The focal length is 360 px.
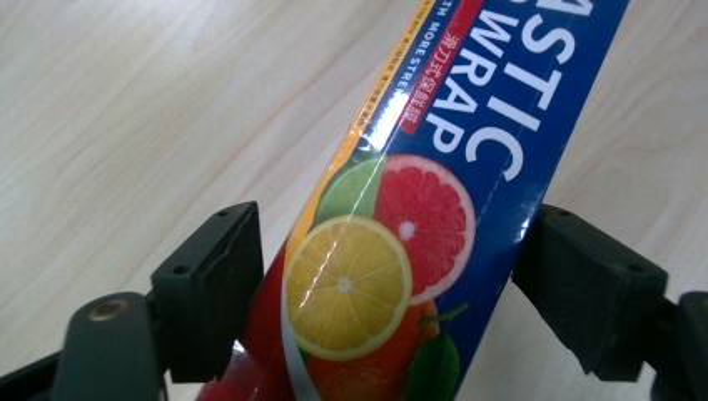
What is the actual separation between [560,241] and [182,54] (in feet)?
0.531

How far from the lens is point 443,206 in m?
0.079

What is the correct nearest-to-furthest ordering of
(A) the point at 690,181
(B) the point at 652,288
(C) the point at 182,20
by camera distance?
1. (B) the point at 652,288
2. (A) the point at 690,181
3. (C) the point at 182,20

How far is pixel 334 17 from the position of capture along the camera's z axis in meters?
0.157

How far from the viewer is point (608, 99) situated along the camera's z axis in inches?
5.64

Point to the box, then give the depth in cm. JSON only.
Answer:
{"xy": [468, 101], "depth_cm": 8.2}

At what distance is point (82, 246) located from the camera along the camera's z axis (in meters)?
0.143

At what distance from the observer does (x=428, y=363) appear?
2.93 inches

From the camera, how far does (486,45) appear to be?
0.276 feet

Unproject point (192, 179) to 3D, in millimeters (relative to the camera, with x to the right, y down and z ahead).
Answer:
(-65, -9, 146)

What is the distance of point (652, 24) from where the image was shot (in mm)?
148

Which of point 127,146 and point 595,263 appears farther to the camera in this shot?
point 127,146

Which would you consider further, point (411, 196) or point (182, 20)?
point (182, 20)

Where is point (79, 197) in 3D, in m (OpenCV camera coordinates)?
(-0.112, -0.001, 0.147)

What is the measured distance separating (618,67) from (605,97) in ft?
0.048

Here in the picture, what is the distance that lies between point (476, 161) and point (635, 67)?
0.383 ft

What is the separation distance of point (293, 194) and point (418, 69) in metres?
0.076

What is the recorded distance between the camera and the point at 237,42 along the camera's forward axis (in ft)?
0.518
